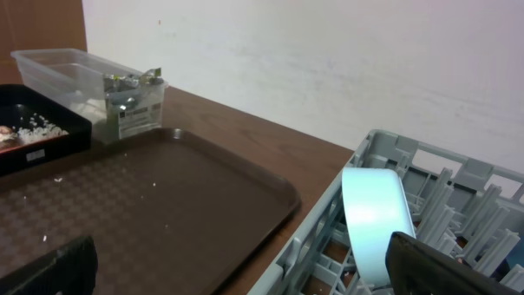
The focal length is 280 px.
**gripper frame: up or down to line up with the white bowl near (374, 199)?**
It's down in the gripper's frame.

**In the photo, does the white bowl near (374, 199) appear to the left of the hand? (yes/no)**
no

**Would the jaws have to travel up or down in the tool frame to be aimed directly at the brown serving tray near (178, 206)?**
Go down.

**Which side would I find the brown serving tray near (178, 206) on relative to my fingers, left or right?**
Left.

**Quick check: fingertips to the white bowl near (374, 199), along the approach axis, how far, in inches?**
About 5.0 inches along the axis.

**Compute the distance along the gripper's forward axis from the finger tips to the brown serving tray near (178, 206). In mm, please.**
234 millimetres in the pointing direction.

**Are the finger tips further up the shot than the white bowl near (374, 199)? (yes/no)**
No.

